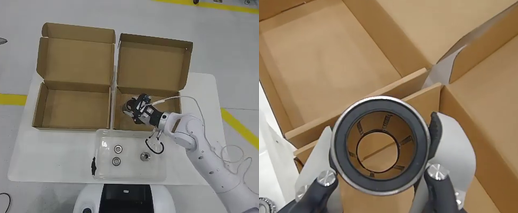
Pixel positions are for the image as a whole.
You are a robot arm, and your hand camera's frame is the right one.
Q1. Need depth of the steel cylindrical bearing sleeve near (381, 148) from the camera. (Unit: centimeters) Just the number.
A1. 27.8

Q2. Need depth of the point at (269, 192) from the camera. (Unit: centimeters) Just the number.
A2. 24.4

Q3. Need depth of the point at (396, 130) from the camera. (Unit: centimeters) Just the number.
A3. 11.4

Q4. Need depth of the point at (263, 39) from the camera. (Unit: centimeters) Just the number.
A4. 36.5

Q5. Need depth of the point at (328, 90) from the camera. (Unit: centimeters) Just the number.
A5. 32.0

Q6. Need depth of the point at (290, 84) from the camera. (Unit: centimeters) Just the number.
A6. 32.2

